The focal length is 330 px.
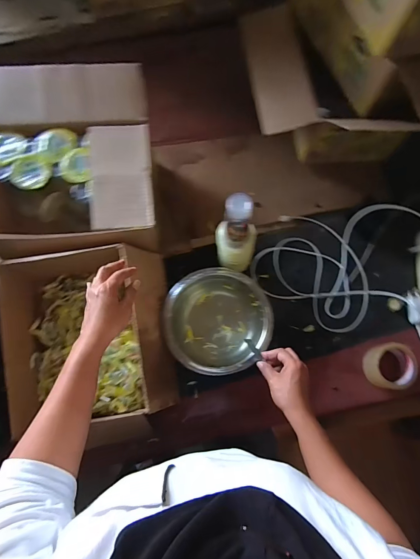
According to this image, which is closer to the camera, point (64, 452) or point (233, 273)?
point (64, 452)

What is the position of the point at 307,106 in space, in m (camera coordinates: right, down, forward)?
(0.202, -0.348, 0.722)

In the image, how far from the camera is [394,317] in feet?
2.412

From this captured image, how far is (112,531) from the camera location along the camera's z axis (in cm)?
22.4

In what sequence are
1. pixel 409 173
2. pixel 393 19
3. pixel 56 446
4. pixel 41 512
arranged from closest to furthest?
pixel 41 512, pixel 56 446, pixel 393 19, pixel 409 173

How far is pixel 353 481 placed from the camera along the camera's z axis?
16.22 inches

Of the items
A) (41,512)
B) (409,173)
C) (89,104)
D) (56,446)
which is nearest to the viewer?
(41,512)

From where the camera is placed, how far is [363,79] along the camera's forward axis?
0.687 meters

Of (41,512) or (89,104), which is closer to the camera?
(41,512)

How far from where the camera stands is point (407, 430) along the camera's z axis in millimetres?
1080

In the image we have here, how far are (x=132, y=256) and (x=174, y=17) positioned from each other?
612mm

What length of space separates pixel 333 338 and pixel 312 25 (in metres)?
0.662

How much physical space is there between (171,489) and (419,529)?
1306 millimetres

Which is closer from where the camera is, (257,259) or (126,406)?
(126,406)

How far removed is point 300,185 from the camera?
83.7 cm

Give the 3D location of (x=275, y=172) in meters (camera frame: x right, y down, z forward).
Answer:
(0.163, -0.255, 0.843)

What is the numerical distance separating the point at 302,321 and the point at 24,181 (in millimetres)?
659

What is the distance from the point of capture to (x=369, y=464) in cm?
121.0

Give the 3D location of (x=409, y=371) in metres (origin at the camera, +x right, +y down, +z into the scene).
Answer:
(0.431, 0.201, 0.665)

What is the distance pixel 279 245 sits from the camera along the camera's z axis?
805 mm

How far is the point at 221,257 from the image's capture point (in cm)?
71.7

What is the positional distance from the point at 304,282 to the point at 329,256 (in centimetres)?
9.9

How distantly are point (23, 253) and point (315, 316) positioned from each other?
0.659m
